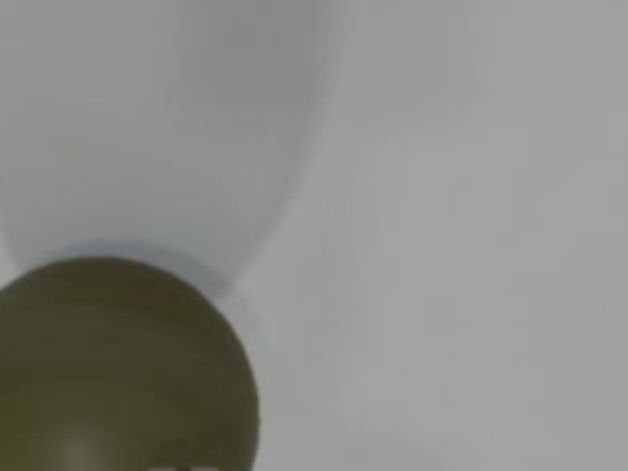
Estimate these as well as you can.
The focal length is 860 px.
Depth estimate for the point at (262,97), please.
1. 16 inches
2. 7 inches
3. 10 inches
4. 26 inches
2
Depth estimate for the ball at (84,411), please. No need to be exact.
6 inches
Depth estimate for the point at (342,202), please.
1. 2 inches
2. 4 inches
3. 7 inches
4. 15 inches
3
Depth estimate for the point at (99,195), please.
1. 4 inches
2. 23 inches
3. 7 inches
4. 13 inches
3
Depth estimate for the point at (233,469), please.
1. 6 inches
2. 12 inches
1
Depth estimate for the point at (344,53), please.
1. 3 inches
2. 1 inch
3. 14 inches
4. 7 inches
4
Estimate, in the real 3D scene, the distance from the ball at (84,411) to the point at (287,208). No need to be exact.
3 inches
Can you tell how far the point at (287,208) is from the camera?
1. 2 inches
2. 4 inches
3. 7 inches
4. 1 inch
3
